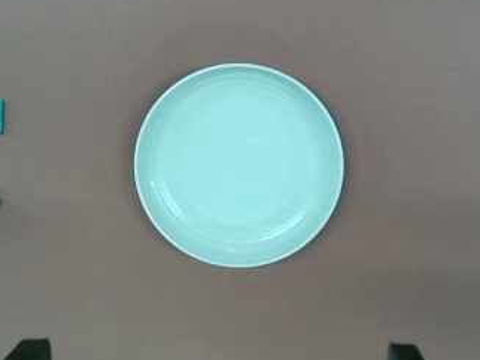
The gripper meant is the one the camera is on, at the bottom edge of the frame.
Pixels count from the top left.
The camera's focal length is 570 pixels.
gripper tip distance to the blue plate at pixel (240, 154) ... 40cm.
